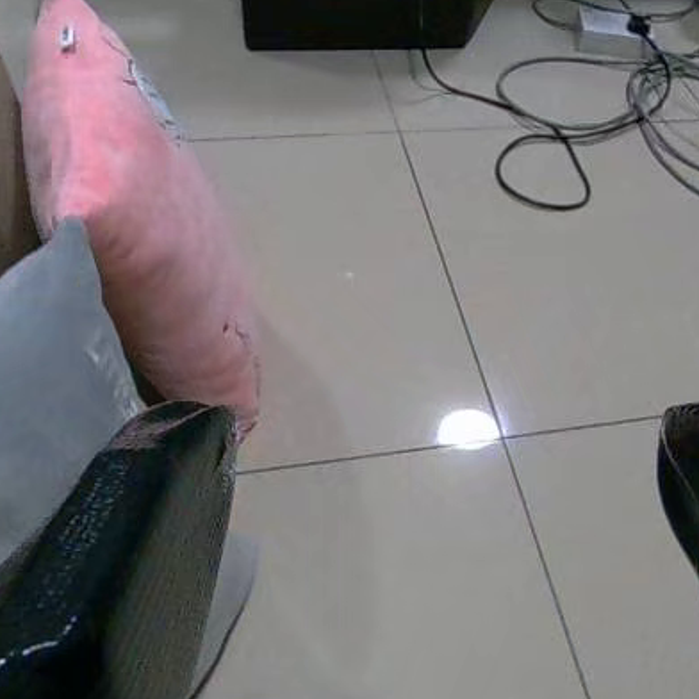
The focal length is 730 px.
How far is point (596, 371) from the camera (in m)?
0.85
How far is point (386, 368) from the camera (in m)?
0.83
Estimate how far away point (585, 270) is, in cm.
93.9
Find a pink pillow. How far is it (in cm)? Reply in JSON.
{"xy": [134, 213], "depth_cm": 48.9}
